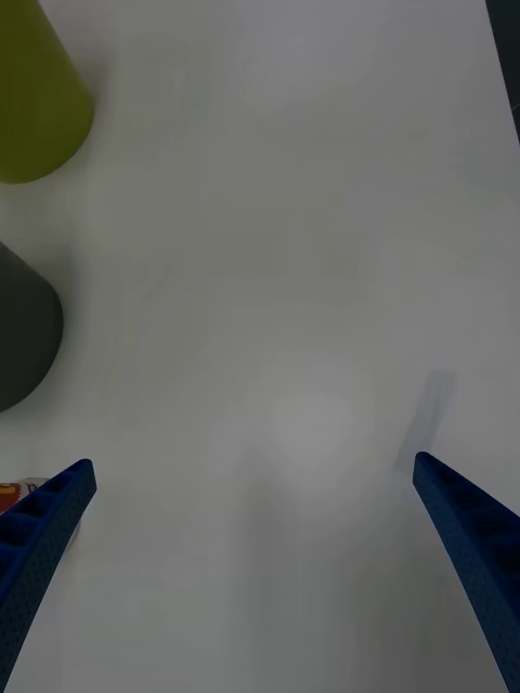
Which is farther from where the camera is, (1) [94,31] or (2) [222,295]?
(1) [94,31]

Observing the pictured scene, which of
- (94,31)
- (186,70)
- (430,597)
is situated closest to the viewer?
(430,597)

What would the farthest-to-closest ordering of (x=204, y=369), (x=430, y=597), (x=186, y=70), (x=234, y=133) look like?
(x=186, y=70)
(x=234, y=133)
(x=204, y=369)
(x=430, y=597)

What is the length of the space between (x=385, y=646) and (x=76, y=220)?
459 millimetres

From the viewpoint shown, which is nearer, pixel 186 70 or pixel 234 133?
pixel 234 133

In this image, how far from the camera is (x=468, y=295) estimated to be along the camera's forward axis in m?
0.34

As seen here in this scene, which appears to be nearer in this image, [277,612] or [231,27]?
[277,612]

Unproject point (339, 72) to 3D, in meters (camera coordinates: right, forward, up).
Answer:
(0.082, 0.428, 0.281)

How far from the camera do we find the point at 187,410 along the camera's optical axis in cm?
35.4

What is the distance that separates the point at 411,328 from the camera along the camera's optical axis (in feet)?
1.10

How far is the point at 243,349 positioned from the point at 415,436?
0.15 meters

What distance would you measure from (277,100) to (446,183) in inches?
7.55

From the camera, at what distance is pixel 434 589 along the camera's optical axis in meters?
0.28

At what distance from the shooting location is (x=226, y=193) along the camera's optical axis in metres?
0.41

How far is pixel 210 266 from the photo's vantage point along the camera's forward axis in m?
0.39

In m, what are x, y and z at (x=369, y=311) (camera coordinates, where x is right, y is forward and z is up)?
(0.091, 0.347, 0.030)

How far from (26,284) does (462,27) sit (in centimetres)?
48.0

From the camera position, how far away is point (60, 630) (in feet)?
1.07

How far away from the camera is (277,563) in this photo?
307 mm

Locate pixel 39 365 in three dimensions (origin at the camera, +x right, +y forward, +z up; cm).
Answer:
(-19.7, 38.0, -1.5)

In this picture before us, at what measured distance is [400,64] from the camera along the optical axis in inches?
16.39

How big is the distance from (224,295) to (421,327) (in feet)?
0.55

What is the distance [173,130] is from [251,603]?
1.463 feet
